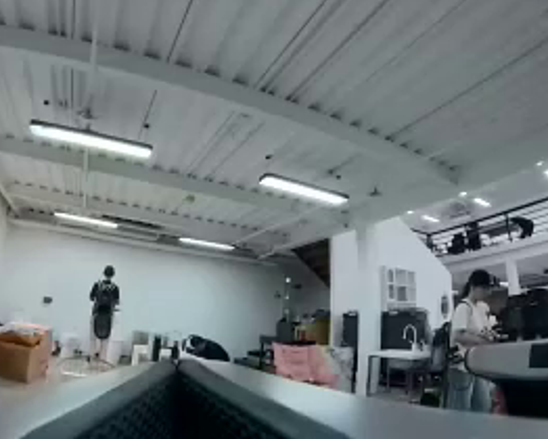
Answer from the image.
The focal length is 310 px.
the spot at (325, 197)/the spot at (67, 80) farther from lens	spot at (325, 197)
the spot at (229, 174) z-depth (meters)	4.04
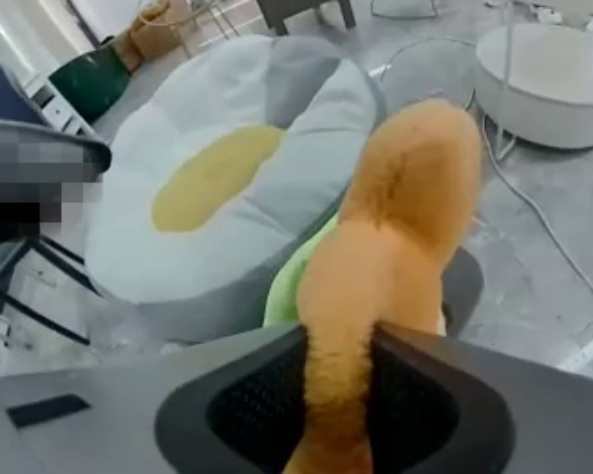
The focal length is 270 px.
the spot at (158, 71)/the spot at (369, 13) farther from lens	spot at (158, 71)
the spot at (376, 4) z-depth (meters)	1.38
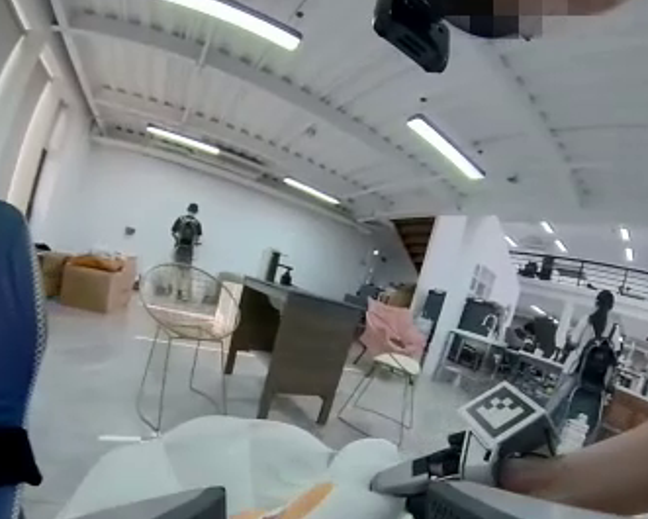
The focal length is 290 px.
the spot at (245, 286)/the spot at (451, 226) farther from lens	spot at (451, 226)
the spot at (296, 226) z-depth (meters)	5.72
